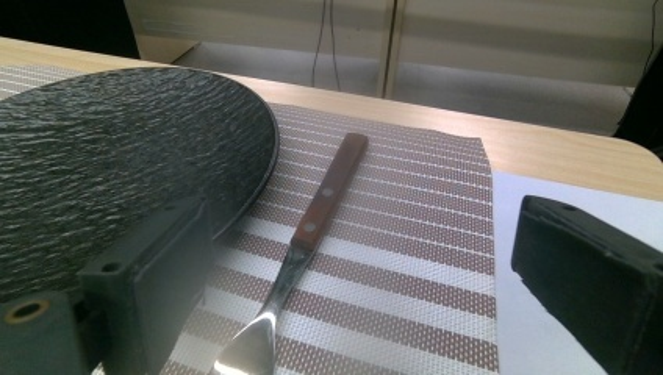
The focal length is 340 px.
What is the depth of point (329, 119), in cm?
27.7
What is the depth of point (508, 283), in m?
0.159
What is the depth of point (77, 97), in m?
0.243
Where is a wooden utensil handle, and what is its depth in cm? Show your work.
Position in the image: (316, 219)
Endpoints: (319, 186), (341, 197)
Span in the image = √((341 − 319)² + (197 − 186)²) = 25 px
Actual span ≈ 1.4 cm
Depth = focal length × actual span ÷ span in the image = 340 × 1.4 ÷ 25 = 19.0 cm
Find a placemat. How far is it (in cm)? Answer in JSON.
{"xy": [390, 311], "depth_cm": 14.9}
